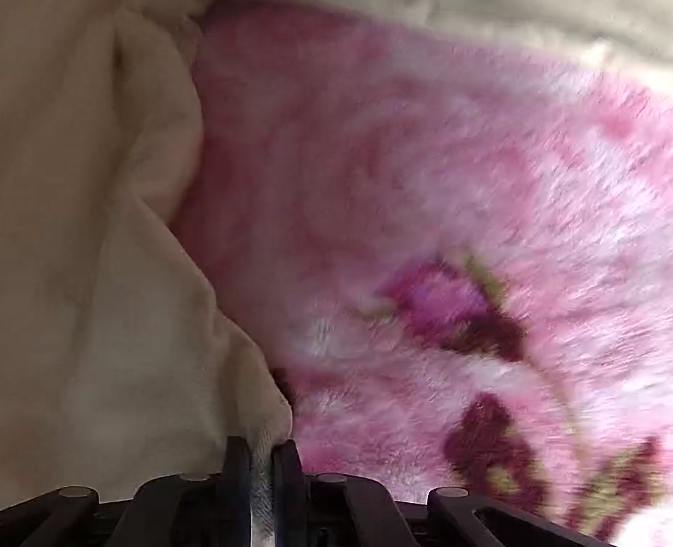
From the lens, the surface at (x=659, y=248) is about 20 centimeters away.
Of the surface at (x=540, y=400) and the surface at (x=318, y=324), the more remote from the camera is the surface at (x=318, y=324).
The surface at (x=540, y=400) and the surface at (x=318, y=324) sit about 9 centimeters from each other.
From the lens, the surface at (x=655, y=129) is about 21 centimeters away.
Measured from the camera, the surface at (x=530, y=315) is 20 centimeters away.
